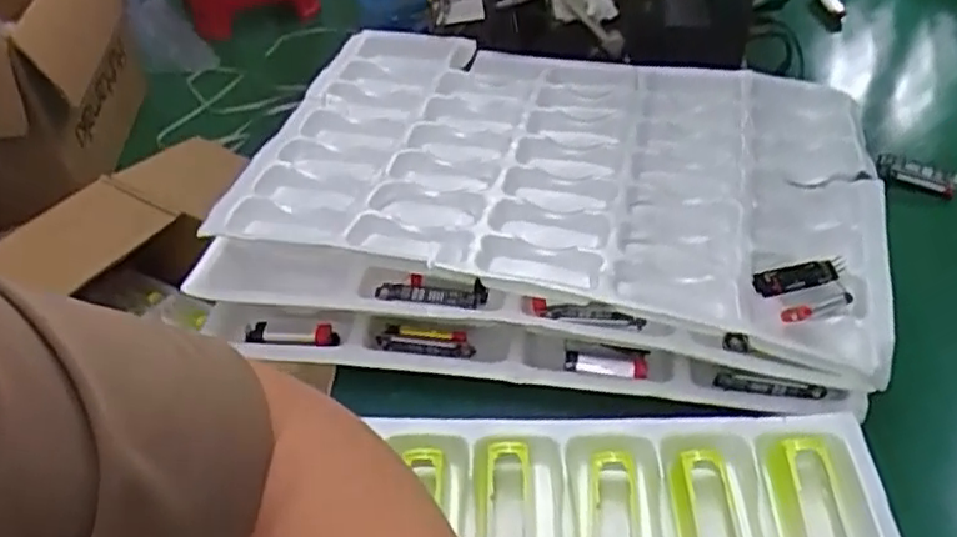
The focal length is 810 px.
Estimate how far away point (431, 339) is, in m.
0.557
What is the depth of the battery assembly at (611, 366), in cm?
55.5
